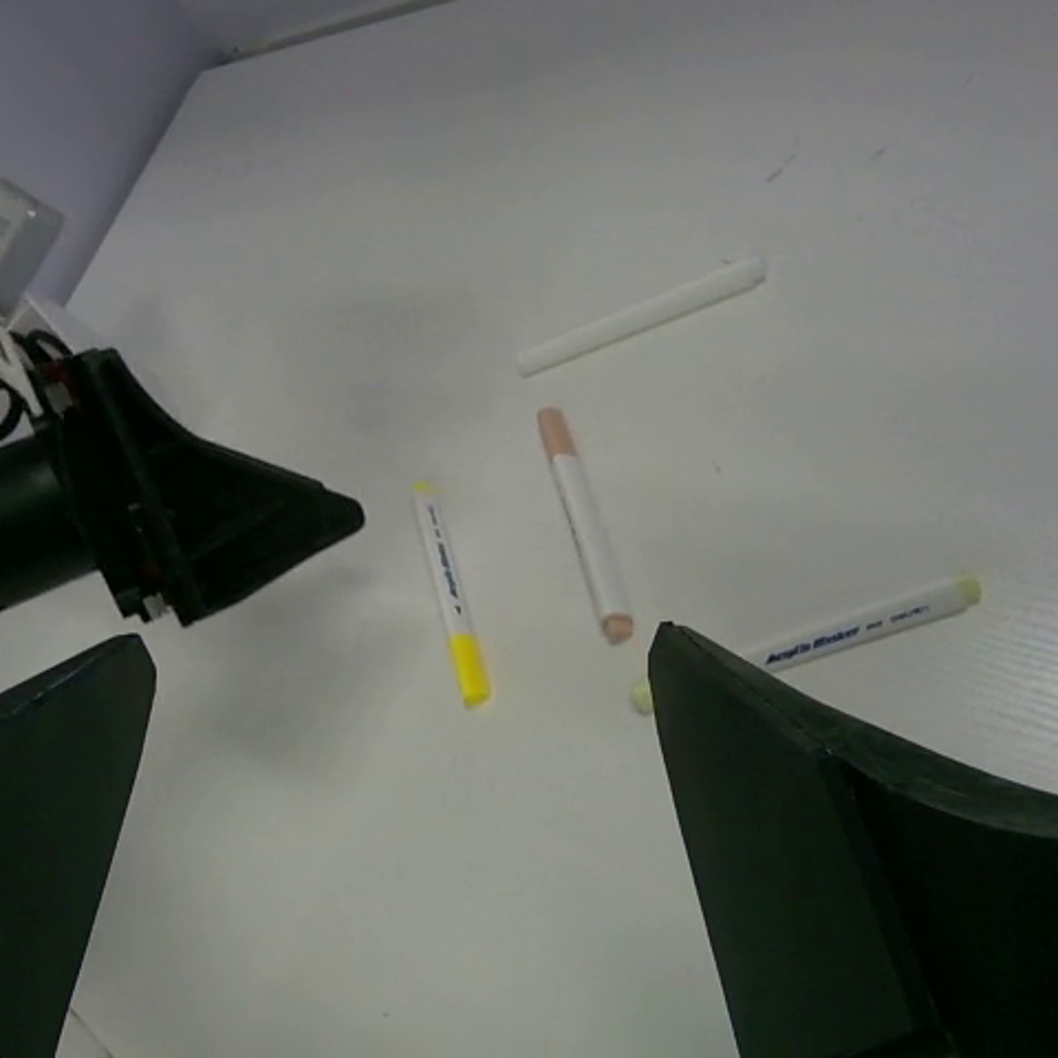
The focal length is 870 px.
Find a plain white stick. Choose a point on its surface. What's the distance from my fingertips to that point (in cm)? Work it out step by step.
Where the fingertips would meet: pixel (399, 648), depth ≈ 14.9 cm
Plain white stick: pixel (741, 276), depth ≈ 38.4 cm
Forward = object depth - fingertip depth = 38.4 - 14.9 = 23.5 cm
Right of the fingertips ≈ 14.3 cm
Down from the fingertips ≈ -13.4 cm
Total distance = √(forward² + right² + down²) = √(23.5² + 14.3² + (-13.4)²) = 30.6 cm
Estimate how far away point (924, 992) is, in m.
0.067
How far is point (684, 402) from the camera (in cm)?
37.9
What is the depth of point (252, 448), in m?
0.545
